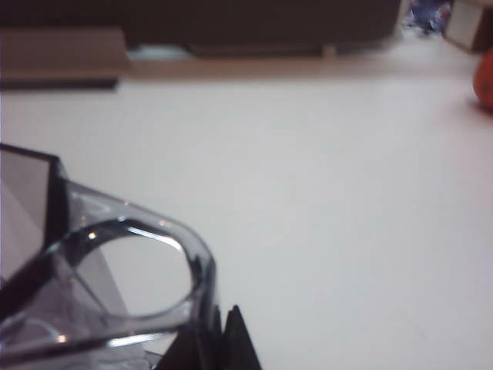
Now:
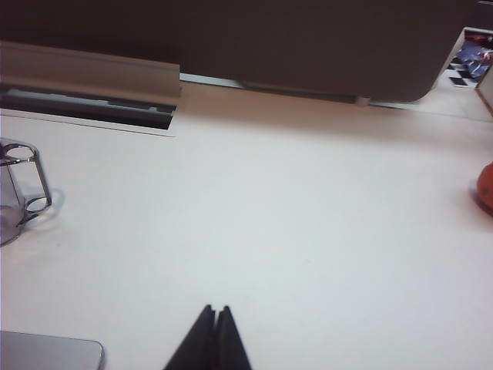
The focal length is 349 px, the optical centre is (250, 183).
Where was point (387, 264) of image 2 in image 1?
[396, 166]
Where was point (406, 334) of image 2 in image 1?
[442, 226]
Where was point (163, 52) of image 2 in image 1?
[104, 23]
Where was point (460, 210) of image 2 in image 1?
[464, 116]
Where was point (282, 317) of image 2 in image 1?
[269, 230]
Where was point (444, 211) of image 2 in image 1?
[446, 118]
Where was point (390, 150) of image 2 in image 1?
[370, 83]
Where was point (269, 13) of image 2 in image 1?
out of view
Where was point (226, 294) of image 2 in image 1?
[189, 217]
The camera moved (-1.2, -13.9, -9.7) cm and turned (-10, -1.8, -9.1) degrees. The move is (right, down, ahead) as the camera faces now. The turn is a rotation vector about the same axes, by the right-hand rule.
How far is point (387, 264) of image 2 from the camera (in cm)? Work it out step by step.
In image 1: (396, 166)
Lens distortion: small
Without the rotation = (396, 166) rotated by (10, 1.8, 9.1) degrees = (418, 129)
Shift in y = 129 - 264 = -135 px
Pixels from centre = 129 - 183 = -54 px
Depth = (focal length × move down - pixels from centre × move ahead) / shift = (349 × (-13.9) - (-54) × (-9.7)) / (-135) = (-4851.1 - 523.8) / (-135) = -5374.9 / (-135) = 39.8 cm
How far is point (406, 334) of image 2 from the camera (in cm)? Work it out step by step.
In image 1: (442, 226)
Lens distortion: small
Without the rotation = (442, 226) rotated by (10, 1.8, 9.1) degrees = (449, 196)
Shift in y = 196 - 334 = -138 px
Pixels from centre = 196 - 183 = 13 px
Depth = (focal length × move down - pixels from centre × move ahead) / shift = (349 × (-13.9) - 13 × (-9.7)) / (-138) = (-4851.1 - (-126.1)) / (-138) = -4725 / (-138) = 34.2 cm
